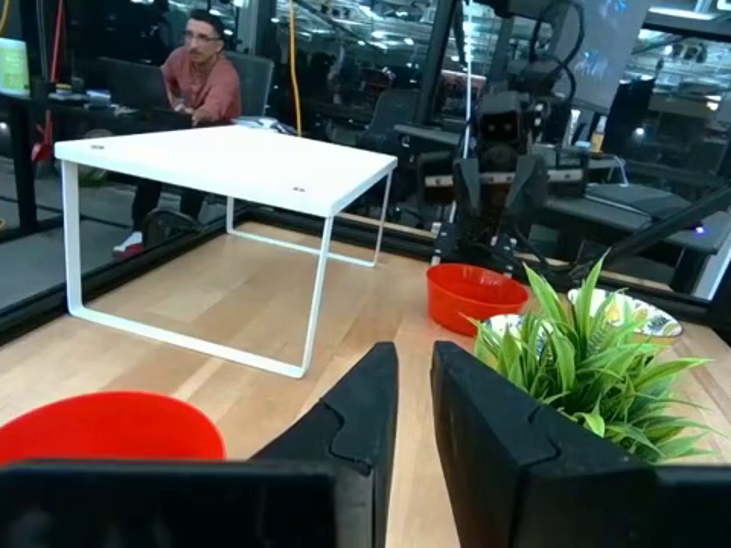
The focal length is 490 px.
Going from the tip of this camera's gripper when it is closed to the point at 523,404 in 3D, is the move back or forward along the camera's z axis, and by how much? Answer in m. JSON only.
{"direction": "back", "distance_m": 0.036}

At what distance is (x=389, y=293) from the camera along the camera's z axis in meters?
0.629

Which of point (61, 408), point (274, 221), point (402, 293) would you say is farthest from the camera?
point (274, 221)

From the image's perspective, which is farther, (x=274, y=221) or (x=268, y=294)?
(x=274, y=221)

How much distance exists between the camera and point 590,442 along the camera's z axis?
0.063 metres

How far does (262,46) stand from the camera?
2.979 meters

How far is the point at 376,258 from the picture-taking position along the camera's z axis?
72.5 cm

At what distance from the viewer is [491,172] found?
1.774 ft

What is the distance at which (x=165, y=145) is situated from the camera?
46.7 centimetres

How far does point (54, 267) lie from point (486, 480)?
9.632 ft

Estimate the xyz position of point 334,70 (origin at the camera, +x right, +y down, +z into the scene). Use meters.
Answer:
(-0.201, -1.299, 3.153)

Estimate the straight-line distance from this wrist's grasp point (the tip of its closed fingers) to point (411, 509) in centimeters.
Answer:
24.0

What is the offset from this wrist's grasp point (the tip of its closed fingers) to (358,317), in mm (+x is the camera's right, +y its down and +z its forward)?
(-18, 28, 440)

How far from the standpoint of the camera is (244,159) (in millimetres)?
469

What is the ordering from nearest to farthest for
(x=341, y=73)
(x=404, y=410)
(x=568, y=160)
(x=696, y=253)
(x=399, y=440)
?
(x=399, y=440)
(x=404, y=410)
(x=568, y=160)
(x=696, y=253)
(x=341, y=73)

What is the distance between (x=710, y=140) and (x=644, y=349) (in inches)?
139.91

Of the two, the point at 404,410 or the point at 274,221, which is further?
the point at 274,221

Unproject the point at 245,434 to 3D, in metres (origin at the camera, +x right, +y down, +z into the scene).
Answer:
(-0.085, 0.114, 0.347)

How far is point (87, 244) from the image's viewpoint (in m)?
2.861

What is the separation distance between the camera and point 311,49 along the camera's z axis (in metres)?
3.123

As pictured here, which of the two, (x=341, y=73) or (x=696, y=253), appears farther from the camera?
(x=341, y=73)

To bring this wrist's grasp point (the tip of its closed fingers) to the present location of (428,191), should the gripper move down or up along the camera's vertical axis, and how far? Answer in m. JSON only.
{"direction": "up", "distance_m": 0.119}

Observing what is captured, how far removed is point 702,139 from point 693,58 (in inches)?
19.15

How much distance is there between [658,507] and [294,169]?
1.463ft

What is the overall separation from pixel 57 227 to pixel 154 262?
9.787 ft

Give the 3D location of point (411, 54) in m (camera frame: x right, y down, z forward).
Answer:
(0.292, -1.390, 3.116)

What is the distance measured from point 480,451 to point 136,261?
1.833 ft
